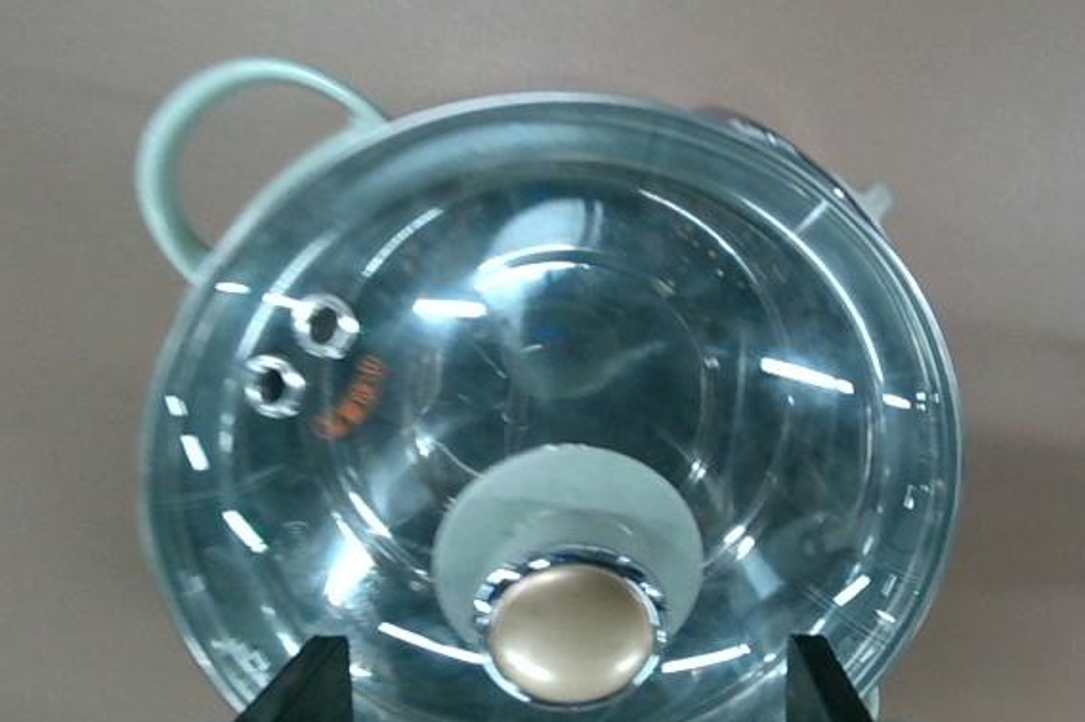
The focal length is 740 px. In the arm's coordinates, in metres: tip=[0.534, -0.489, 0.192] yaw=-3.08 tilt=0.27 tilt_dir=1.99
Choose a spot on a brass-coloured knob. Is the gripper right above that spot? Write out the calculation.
Brass-coloured knob: at (570, 623)
Spot straight below the gripper: (569, 631)
Offset right in the image ~ 0.000 m
Offset up in the image ~ 0.002 m
Image right, in the arm's axes = (cos(yaw), sin(yaw)) = (cos(-3.08), sin(-3.08)) = (-0.998, -0.062)
Image up, in the arm's axes = (-sin(yaw), cos(yaw)) = (0.062, -0.998)
Move = offset right * image right + offset up * image up = 0.000 * (-0.998, -0.062) + 0.002 * (0.062, -0.998) = (0.000, -0.002) m
Target = tip + move = (0.534, -0.489) + (0.000, -0.002) = (0.534, -0.491) m
Distance to move = sqrt(0.000**2 + (-0.002)**2) = 0.002 m
Lined up (within 0.02 m)? 0.002 < 0.02, so yes
